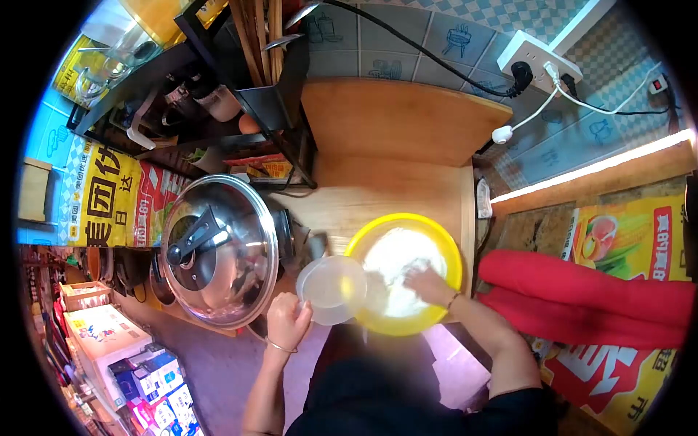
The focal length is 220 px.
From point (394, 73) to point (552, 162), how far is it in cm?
48.5

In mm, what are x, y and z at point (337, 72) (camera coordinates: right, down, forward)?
(-43, -275, 328)

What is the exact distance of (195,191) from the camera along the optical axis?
430 mm

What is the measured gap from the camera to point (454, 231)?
64.2 centimetres

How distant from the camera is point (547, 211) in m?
0.511

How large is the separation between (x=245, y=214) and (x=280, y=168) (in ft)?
0.463

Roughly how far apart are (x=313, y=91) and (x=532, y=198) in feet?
2.454

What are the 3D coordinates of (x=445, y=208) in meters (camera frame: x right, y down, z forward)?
(0.258, -0.059, 0.652)

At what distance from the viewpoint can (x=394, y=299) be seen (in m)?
0.609

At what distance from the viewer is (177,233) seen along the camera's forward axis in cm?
38.4

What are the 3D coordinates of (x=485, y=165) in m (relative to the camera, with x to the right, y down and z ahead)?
(0.449, -0.226, 0.703)

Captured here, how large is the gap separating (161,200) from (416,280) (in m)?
0.715

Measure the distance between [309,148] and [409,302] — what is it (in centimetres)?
51.8

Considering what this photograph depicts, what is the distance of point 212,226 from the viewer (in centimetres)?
30.9

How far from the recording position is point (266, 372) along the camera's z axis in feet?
0.948

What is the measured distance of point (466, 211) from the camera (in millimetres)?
645

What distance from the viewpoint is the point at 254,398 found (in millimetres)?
273

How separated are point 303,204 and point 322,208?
59 mm
